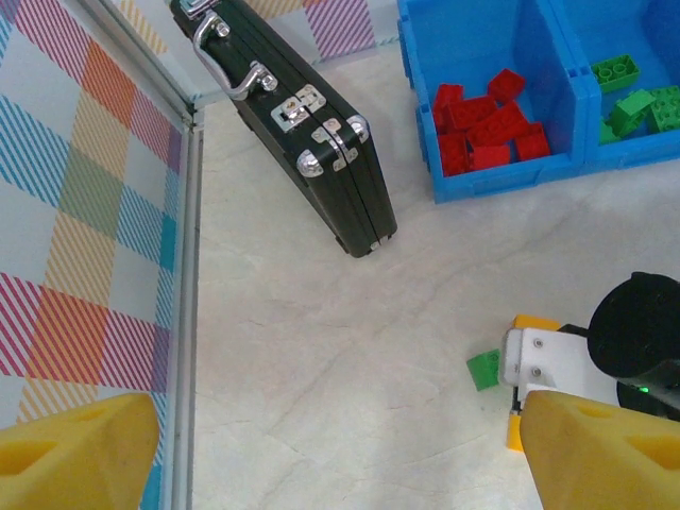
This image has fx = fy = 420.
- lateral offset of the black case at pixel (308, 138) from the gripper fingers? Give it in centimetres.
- Left by 2.0 cm.
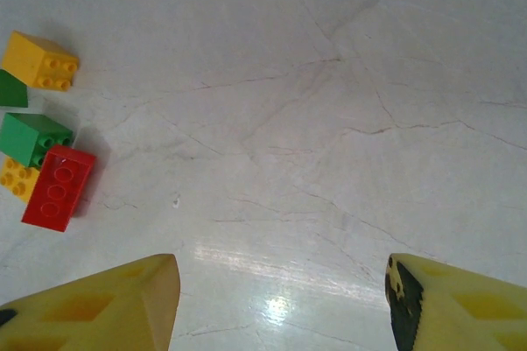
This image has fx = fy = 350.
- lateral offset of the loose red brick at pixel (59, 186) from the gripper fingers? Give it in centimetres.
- Left by 17.3 cm.
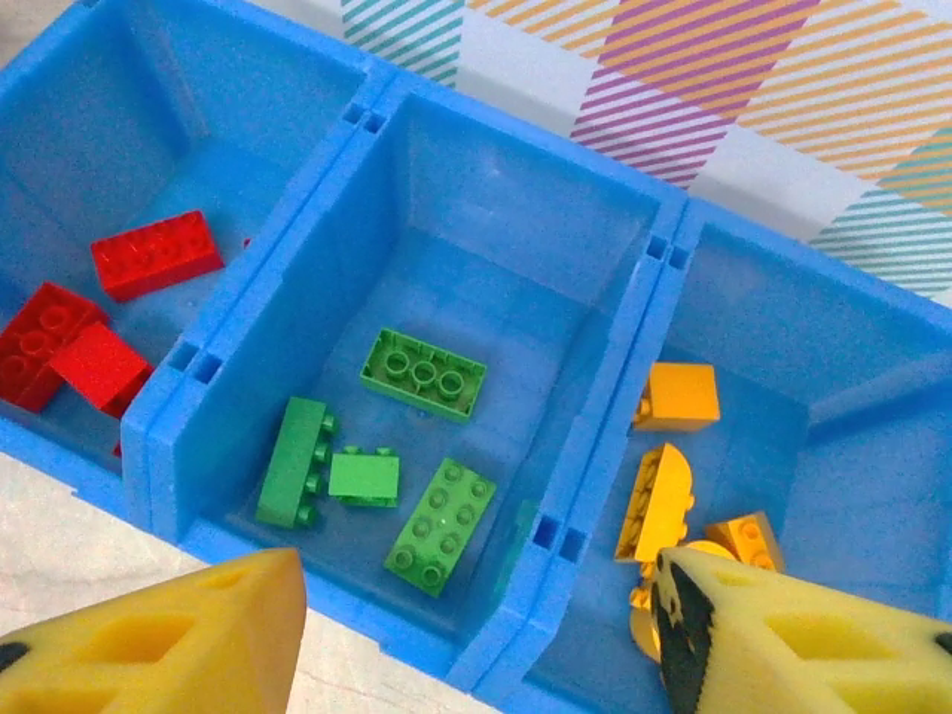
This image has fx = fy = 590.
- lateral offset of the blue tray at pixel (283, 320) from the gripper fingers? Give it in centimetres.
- Left by 8.4 cm.
